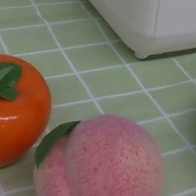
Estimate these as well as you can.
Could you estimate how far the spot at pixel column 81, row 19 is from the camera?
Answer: about 59.3 centimeters
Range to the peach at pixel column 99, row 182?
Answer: about 34.2 centimeters
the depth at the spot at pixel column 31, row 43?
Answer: about 54.7 centimeters
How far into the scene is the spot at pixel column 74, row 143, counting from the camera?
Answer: about 35.0 centimeters
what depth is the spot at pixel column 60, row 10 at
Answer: about 60.4 centimeters
